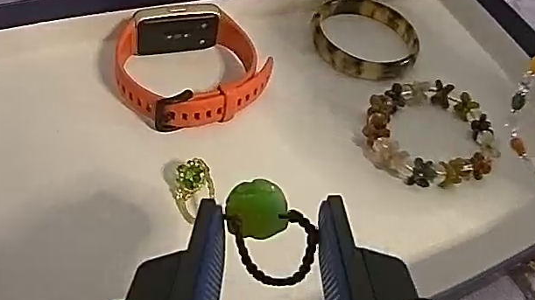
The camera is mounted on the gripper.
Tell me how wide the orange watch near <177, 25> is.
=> Best guess: 6.9 centimetres.
